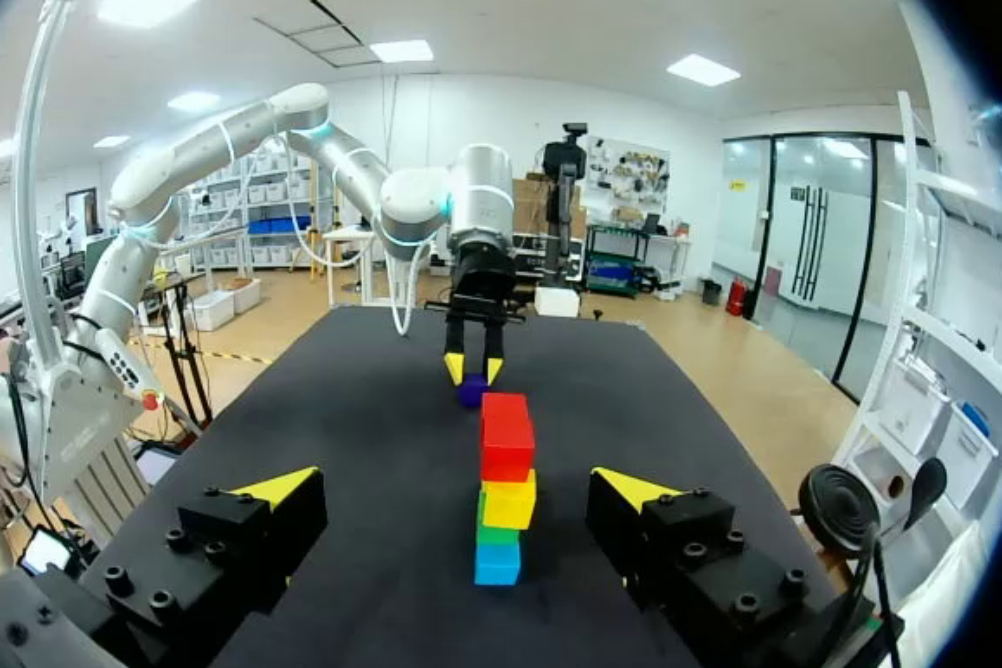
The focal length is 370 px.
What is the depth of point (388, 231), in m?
0.562
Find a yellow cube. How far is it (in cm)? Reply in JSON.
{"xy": [511, 501], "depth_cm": 20.8}
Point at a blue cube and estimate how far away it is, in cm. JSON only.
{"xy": [499, 558], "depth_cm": 22.3}
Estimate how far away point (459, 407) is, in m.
0.451
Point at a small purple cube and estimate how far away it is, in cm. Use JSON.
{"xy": [471, 388], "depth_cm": 44.8}
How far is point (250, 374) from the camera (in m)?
1.926
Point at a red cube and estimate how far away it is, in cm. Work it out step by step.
Pixel: (506, 423)
Opposite edges: (481, 437), (533, 437)
Apparent span = 533 - 481 = 52 px
Real span: about 3.2 cm
Depth = focal length * real span / apparent span = 370 * 3.2 / 52 = 22.8 cm
